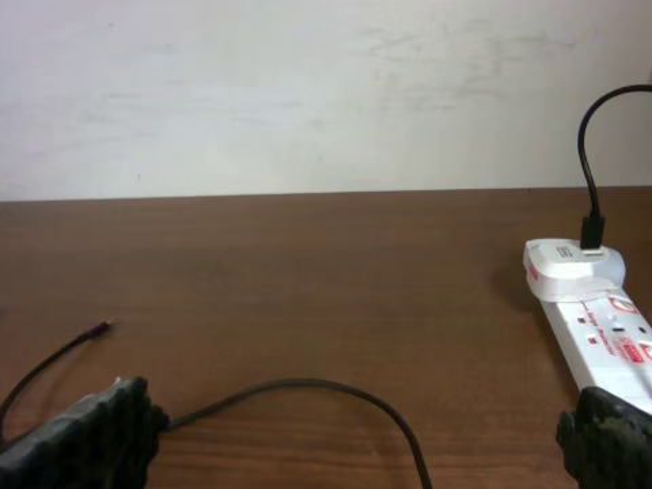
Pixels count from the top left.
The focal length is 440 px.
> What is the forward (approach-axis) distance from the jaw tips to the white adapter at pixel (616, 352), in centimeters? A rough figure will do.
Roughly 17 cm.
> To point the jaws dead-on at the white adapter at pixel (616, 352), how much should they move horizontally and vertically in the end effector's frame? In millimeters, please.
Shift 171 mm right and 122 mm down.
